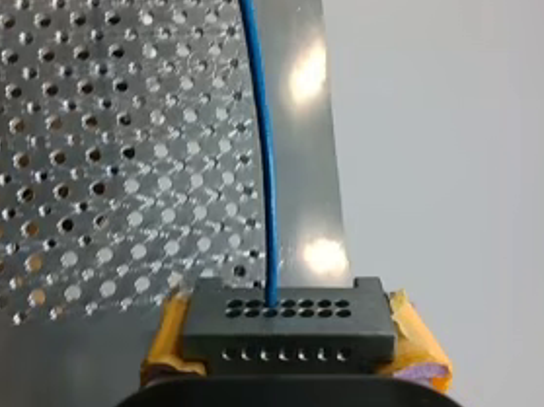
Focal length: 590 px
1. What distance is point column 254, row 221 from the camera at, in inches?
14.6 in
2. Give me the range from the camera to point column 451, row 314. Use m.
0.415 m
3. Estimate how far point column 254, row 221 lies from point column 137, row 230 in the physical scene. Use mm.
72 mm
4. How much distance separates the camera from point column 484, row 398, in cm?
41.8 cm
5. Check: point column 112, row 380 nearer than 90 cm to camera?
yes
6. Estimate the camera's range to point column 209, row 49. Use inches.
14.7 in
